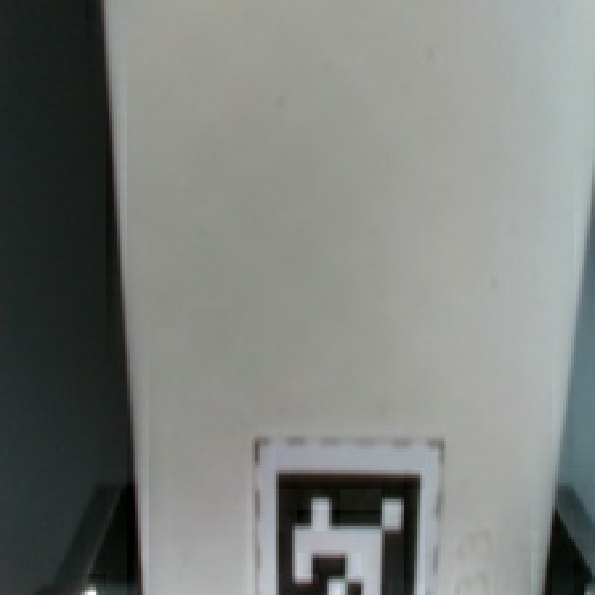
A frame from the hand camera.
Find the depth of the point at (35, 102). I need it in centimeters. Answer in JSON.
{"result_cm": 11.2}

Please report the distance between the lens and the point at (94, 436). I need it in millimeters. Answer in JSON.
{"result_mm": 129}

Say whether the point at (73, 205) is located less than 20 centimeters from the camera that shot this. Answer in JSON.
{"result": true}

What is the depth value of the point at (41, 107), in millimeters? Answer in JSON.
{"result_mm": 112}

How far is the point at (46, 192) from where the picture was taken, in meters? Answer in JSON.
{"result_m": 0.116}

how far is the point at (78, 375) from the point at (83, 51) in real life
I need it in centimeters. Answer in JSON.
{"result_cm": 5.3}

